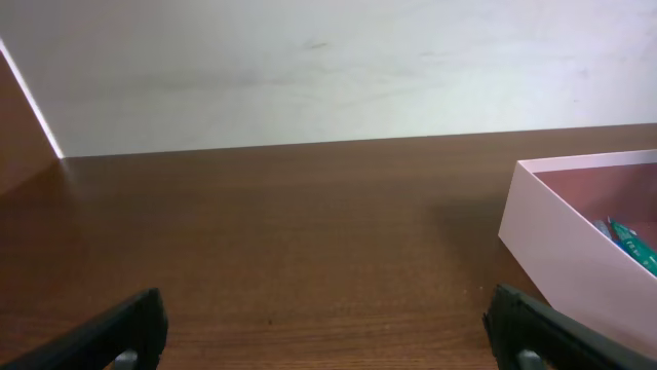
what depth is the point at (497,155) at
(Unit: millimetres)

approx. 530 mm

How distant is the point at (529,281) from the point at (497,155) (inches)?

approx. 10.7 in

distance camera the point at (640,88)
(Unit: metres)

approx. 0.567 m

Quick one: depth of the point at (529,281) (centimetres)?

approx. 30.8 cm

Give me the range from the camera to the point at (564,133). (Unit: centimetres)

approx. 58.3 cm

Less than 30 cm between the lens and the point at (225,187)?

no

